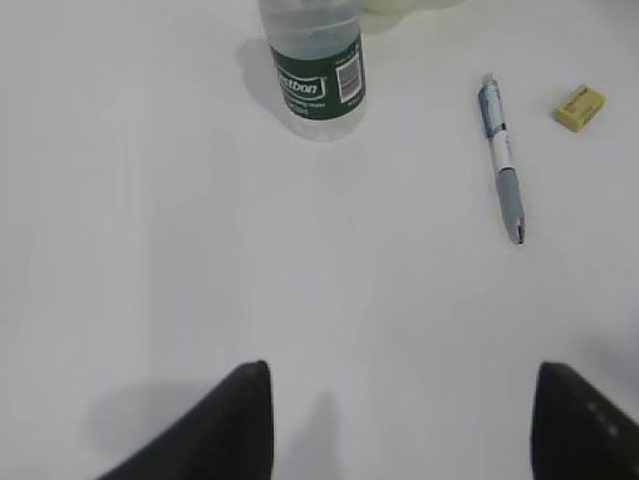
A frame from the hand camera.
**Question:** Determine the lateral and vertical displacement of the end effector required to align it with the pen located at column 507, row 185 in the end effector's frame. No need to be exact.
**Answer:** The sideways and vertical offset from the gripper's axis to the pen located at column 507, row 185 is 74 millimeters right and 36 millimeters down.

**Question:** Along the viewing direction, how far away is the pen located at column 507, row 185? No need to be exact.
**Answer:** The camera is 398 millimeters from the pen located at column 507, row 185.

